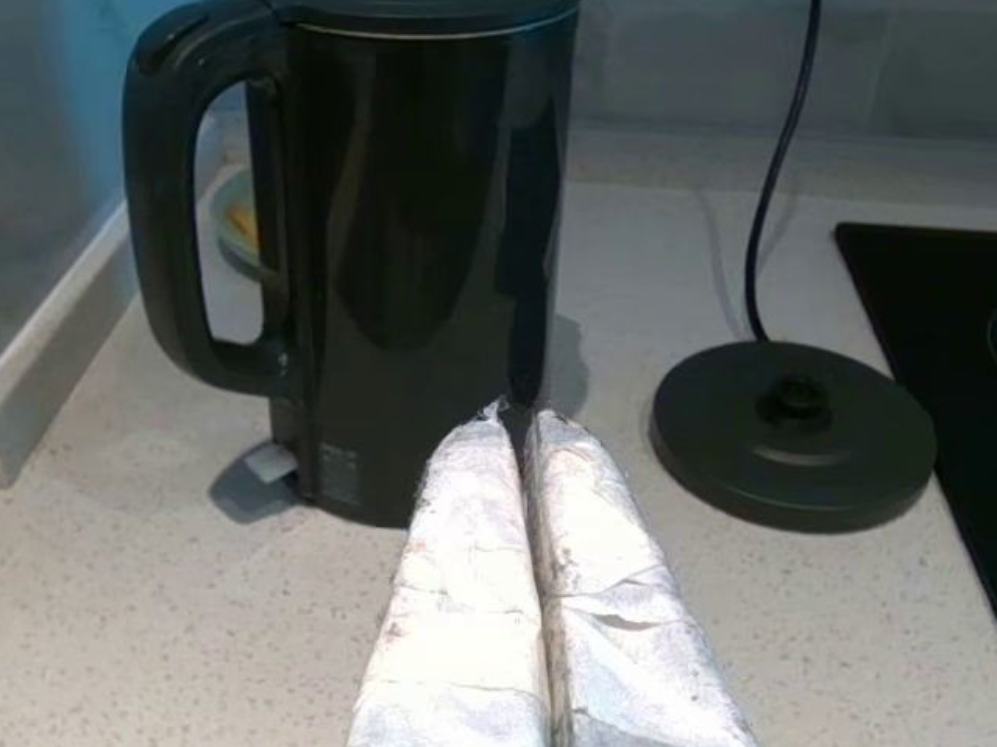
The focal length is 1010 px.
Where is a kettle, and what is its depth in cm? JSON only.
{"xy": [387, 39], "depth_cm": 34.5}
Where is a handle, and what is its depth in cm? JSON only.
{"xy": [208, 47], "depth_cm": 34.0}
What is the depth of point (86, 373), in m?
0.577
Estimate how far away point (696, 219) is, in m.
0.724
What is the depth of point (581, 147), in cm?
77.3
